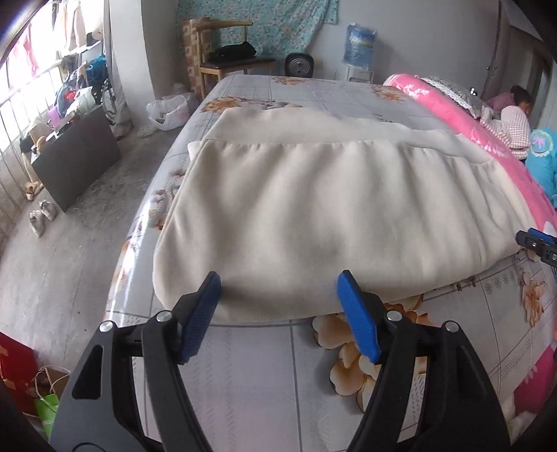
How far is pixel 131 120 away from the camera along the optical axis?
49.19 inches

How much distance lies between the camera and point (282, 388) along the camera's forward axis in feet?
0.33

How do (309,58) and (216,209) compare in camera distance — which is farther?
(309,58)

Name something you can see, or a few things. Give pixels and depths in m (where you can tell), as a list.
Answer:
- fan [300, 64]: 1.383 m
- large cream fleece garment [330, 208]: 0.153 m
- flower-print bed sheet [251, 374]: 0.105 m
- wooden chair [226, 59]: 1.004 m
- water bottle [360, 45]
- dark box [72, 156]

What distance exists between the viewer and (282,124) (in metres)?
0.22

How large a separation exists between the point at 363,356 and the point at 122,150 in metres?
1.63

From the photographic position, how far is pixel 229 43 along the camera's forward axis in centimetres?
129.1

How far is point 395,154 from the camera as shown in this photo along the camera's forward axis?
17.5cm

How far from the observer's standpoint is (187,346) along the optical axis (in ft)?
0.21

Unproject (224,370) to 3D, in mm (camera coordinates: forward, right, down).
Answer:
(106, -35, 92)

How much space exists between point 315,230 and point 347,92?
0.46m

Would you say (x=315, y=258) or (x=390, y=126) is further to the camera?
(x=390, y=126)

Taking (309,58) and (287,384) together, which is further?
(309,58)

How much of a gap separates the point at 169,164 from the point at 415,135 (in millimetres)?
318

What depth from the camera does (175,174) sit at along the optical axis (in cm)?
21.7

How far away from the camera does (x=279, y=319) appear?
119 millimetres

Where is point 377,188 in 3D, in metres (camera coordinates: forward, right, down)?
(0.158, 0.077, -0.026)

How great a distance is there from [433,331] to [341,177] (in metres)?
0.13
